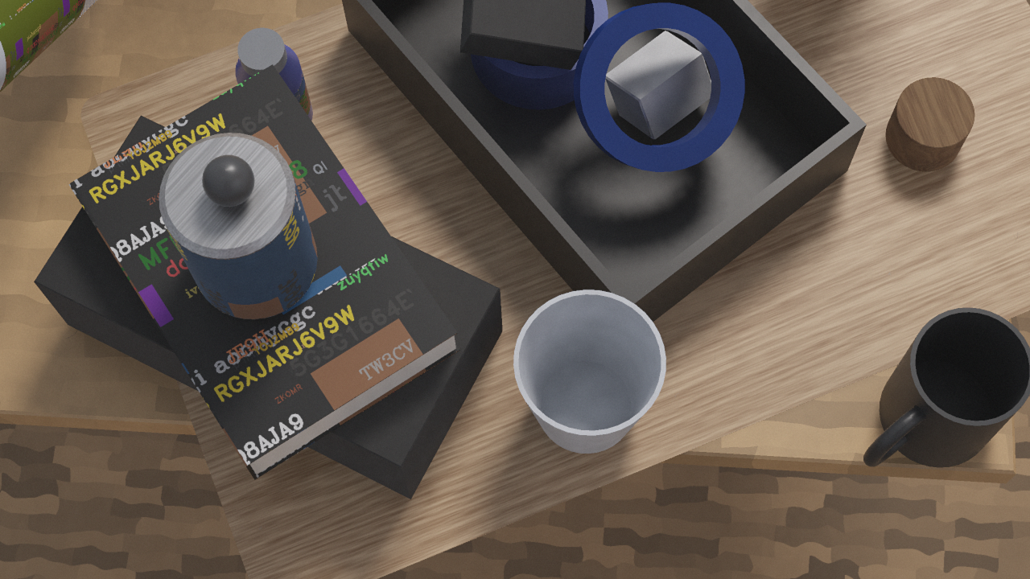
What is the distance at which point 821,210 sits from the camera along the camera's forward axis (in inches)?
47.12

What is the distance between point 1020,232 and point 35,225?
2.180 feet

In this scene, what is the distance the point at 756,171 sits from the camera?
1.20 meters

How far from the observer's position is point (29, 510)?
5.781 feet

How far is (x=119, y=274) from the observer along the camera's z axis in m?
1.10

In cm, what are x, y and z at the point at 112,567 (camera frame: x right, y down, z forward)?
(-39.6, 27.3, 174.2)

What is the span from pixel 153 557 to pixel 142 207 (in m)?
0.75

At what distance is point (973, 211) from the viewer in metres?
1.20

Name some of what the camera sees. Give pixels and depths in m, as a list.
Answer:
- mug [960, 381]: 1.152 m
- can [243, 239]: 0.948 m

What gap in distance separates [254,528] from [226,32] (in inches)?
14.02

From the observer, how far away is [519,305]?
1177mm

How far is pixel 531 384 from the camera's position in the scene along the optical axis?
1110 mm

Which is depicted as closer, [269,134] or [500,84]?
[269,134]

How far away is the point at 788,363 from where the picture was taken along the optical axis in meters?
1.16

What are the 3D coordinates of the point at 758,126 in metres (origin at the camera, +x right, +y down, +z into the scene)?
(0.167, -0.112, 1.215)

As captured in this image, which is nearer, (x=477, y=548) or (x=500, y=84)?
(x=500, y=84)

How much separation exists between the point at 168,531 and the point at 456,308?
0.77 meters

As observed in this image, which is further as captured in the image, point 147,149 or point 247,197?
point 147,149
